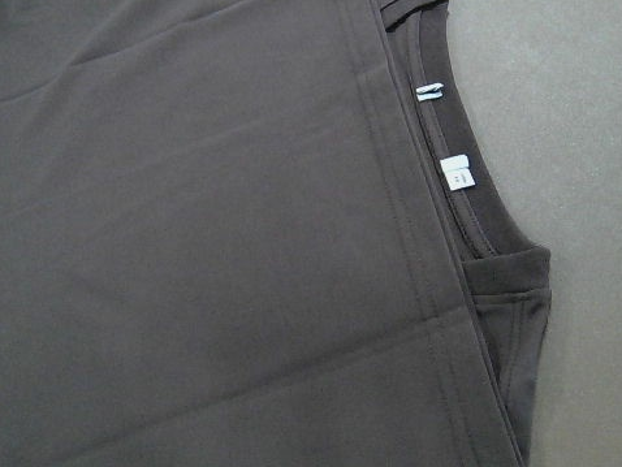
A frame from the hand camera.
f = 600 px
Q: Nearer to camera: the spot at pixel [463, 44], or the spot at pixel [398, 351]?
(a) the spot at pixel [398, 351]
(b) the spot at pixel [463, 44]
A: (a) the spot at pixel [398, 351]
Q: How far would I have to move to get from the spot at pixel [129, 439] to the spot at pixel [543, 108] in a straight line?
(a) 0.174 m
(b) 0.404 m
(c) 0.115 m
(d) 0.266 m
A: (d) 0.266 m
Q: So how far away from us is the spot at pixel [551, 206] in this picture?
(a) 0.103 m
(b) 0.283 m
(c) 0.202 m
(d) 0.144 m
A: (b) 0.283 m
Q: How much further away from here is the spot at pixel [243, 3] than the spot at pixel [543, 108]?
(a) 0.071 m
(b) 0.106 m
A: (b) 0.106 m
Q: Say the depth of the spot at pixel [129, 401].
(a) 0.146 m
(b) 0.306 m
A: (b) 0.306 m
Q: Estimate, in the real 3D scene, the distance from the spot at pixel [398, 351] to the spot at pixel [463, 44].
(a) 0.502 m
(b) 0.252 m
(c) 0.356 m
(d) 0.179 m
A: (d) 0.179 m
Q: What is the distance between the camera and the spot at pixel [129, 439]?
(a) 0.204 m
(b) 0.297 m
A: (b) 0.297 m
Q: What is the direct line distance between the spot at pixel [243, 3] and the spot at pixel [551, 206]?
(a) 0.780 m
(b) 0.443 m
(c) 0.251 m
(d) 1.376 m
A: (c) 0.251 m
